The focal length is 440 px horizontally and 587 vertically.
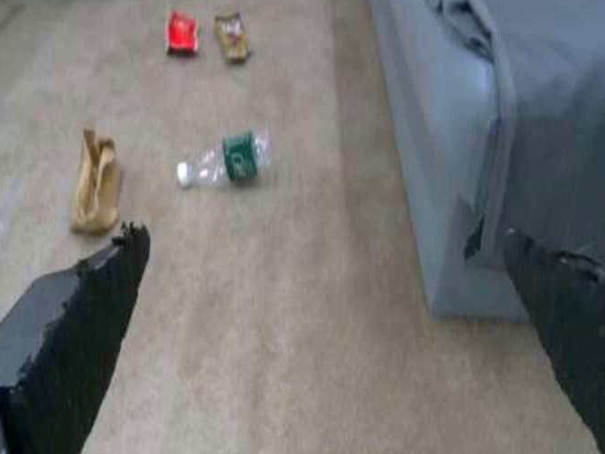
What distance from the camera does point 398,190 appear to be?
0.817 m

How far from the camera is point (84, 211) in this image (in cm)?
74.5

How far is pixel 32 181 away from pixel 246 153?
426mm

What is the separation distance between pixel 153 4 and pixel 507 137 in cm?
124.4

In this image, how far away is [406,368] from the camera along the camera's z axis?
0.589 metres

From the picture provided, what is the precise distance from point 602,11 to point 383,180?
1.347 ft

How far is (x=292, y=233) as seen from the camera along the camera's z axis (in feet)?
2.455

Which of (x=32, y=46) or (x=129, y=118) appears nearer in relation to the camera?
(x=129, y=118)

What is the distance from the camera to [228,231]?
751mm

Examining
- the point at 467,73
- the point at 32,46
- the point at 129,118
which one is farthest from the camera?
the point at 32,46

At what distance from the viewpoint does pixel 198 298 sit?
0.663 meters

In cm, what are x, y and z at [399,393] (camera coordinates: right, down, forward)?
(12.6, 16.2, 56.7)

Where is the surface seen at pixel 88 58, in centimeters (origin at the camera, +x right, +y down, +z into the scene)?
(-55.8, -33.0, 114.7)

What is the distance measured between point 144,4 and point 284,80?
59.8 centimetres

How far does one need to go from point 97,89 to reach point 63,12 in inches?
17.50

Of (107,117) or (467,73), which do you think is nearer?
(467,73)

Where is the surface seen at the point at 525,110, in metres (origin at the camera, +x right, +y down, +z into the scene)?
(0.207, -0.080, 0.412)

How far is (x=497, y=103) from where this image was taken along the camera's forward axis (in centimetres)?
42.5

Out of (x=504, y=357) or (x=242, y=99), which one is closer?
(x=504, y=357)

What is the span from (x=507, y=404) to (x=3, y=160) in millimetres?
962

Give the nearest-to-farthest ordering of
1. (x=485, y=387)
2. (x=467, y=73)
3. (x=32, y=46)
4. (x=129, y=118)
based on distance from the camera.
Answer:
1. (x=467, y=73)
2. (x=485, y=387)
3. (x=129, y=118)
4. (x=32, y=46)

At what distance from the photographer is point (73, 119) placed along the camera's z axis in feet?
3.188

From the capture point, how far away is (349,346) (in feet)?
2.006
